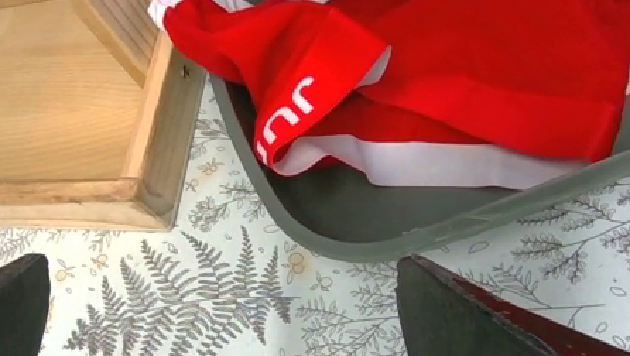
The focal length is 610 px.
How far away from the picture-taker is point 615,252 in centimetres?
34.2

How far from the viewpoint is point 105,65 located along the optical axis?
48.6 cm

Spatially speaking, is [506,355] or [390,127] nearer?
[506,355]

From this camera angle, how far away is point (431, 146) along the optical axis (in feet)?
1.230

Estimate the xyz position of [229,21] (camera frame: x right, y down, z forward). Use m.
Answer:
(-0.048, -0.086, 0.338)

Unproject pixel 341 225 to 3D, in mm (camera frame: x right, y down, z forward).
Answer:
(14, 29, 376)

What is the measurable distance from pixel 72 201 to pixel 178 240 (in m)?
0.075

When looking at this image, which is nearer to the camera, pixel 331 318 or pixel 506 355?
pixel 506 355

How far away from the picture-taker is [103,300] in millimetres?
398

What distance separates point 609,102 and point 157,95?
26.0cm

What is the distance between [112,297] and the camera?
397 millimetres

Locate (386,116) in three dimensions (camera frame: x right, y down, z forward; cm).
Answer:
(4.1, -3.6, 37.6)

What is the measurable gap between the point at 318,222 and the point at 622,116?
0.586 ft

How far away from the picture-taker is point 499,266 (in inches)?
13.81

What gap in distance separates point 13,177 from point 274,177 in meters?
0.243

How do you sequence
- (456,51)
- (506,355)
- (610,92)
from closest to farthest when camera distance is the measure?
(506,355), (610,92), (456,51)

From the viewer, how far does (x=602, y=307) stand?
33.1cm

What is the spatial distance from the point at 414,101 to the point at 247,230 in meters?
0.130

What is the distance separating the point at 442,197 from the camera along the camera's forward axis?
0.371m

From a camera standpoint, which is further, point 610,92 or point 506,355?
point 610,92

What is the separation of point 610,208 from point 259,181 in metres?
0.188

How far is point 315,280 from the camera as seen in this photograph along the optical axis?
0.371m

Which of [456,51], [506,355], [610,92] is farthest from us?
[456,51]
